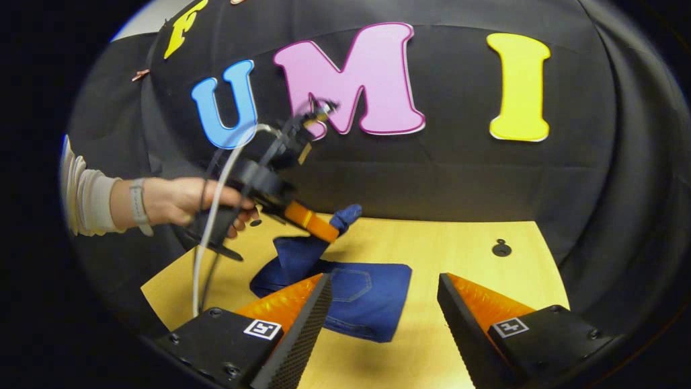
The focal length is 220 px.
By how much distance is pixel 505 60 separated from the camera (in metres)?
0.271

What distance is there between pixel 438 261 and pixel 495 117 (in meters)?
0.409

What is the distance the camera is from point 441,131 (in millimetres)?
431

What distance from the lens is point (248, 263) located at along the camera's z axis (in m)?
0.591

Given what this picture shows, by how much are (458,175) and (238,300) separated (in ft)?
2.228

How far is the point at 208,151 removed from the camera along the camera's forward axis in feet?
2.550

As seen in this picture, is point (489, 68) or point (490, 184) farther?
point (490, 184)

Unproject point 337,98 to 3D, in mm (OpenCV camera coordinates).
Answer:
(-27, -263, 478)

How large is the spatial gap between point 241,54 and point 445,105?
0.639 m

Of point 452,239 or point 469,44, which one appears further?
point 452,239

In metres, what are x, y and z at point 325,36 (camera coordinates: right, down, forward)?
(-0.068, -0.432, 0.392)

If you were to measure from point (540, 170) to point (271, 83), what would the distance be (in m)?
0.789

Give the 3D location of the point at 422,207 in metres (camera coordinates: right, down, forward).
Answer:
(0.225, 0.046, 0.602)

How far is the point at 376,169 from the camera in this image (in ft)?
1.874

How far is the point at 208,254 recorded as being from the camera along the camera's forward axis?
66.0 centimetres

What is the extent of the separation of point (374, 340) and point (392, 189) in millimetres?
443

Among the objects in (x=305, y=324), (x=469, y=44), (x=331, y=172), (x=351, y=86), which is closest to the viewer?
(x=305, y=324)

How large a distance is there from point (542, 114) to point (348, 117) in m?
0.477

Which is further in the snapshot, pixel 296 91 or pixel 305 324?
pixel 296 91

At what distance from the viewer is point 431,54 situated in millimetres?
335

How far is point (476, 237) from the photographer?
507 millimetres

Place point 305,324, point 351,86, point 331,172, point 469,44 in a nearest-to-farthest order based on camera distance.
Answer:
point 305,324 < point 469,44 < point 351,86 < point 331,172

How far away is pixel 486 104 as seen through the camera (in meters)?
0.349
